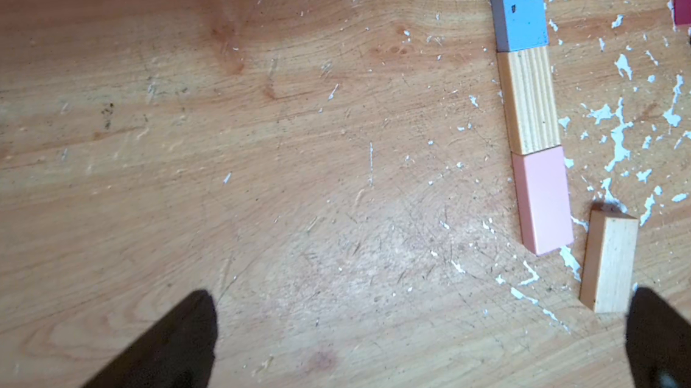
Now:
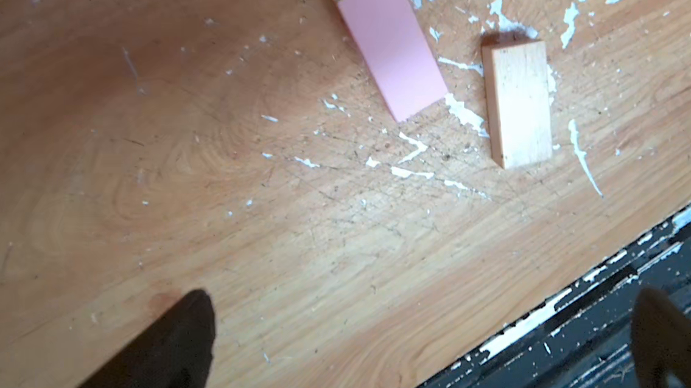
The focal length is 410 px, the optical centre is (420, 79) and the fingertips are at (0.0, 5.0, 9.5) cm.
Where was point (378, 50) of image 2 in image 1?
[537, 198]
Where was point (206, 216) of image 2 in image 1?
[376, 292]
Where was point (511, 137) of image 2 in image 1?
[602, 288]
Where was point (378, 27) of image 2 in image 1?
[542, 181]
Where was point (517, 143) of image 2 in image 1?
[605, 293]
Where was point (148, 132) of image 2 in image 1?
[363, 213]
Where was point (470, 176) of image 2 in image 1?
[561, 310]
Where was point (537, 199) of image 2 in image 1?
[601, 342]
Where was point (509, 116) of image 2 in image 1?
[605, 270]
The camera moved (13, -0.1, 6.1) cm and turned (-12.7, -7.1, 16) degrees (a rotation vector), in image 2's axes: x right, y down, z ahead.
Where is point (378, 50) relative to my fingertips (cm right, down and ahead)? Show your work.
Match in image 1: (537, 198)
Lens distortion: small
Without the rotation = (537, 198) rotated by (12.7, 7.1, -16) degrees = (606, 64)
Parallax in x = 606 - 378 = 228 px
Pixels from centre = 606 - 420 = 186 px
Depth = (focal length * move right - pixels from centre * move ahead) / parallax = (410 * 13 - 186 * 6.1) / 228 = (5330 - 1134.6) / 228 = 4195.4 / 228 = 18.4 cm
Right of the camera = (x - centre x) * depth / focal length = (378 - 420) * 18.4 / 410 = -1.9 cm
Down from the camera = (y - centre y) * depth / focal length = (50 - 79) * 18.4 / 410 = -1.3 cm
Offset = (right, down, depth) - fingertips = (-1.9, -1.3, 18.4) - (0.0, 5.0, 9.5) = (-1.9, -6.3, 8.9) cm
Between the fingers? no
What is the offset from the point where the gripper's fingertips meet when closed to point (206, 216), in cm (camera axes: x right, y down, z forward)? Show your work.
Match in image 1: (376, 292)
Lens distortion: small
Without the rotation = (376, 292) rotated by (12.7, 7.1, -16) degrees = (472, 185)
Parallax in x = 472 - 206 = 266 px
Pixels from centre = 472 - 420 = 52 px
Depth = (focal length * move right - pixels from centre * move ahead) / parallax = (410 * 13 - 52 * 6.1) / 266 = (5330 - 317.2) / 266 = 5012.8 / 266 = 18.8 cm
Right of the camera: about -9.9 cm
Down from the camera: about 5.9 cm
Offset = (right, down, depth) - fingertips = (-9.9, 5.9, 18.8) - (0.0, 5.0, 9.5) = (-9.9, 0.9, 9.3) cm
Between the fingers? no
